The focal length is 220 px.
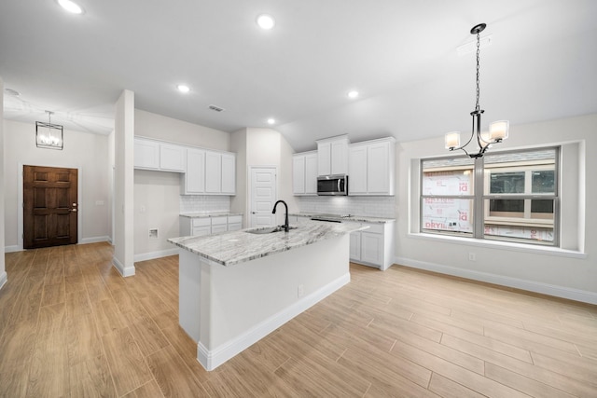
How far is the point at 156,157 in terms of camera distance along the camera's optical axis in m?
4.36

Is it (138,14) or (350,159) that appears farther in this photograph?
(350,159)

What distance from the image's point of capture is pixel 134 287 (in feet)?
10.6

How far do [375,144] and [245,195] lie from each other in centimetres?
314

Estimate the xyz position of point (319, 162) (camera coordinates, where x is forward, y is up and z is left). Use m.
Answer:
(5.22, 0.85, -0.49)

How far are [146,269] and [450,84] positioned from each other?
570 cm

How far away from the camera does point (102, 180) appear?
626 cm

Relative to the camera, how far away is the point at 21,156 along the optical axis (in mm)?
5129

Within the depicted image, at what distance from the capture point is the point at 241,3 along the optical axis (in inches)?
75.9

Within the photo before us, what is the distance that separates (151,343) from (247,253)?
4.64 ft

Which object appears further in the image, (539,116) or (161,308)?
(539,116)

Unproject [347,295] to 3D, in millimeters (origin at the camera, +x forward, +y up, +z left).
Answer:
(3055, -1320, -673)

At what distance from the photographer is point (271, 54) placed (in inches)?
103

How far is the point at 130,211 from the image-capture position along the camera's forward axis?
3.66m

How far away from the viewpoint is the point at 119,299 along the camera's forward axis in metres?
2.84

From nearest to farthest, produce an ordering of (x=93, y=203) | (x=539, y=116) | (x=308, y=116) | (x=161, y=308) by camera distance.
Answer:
(x=161, y=308)
(x=539, y=116)
(x=308, y=116)
(x=93, y=203)

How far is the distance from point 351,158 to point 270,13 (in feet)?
10.4

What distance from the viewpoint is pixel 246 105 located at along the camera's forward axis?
4.14m

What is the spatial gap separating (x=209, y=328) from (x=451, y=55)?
3758mm

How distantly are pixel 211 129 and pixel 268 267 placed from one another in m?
4.51

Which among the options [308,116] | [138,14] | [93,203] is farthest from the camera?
[93,203]

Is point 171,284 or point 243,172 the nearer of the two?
point 171,284

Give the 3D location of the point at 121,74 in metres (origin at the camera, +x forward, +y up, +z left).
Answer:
(3.09, 1.73, 2.45)
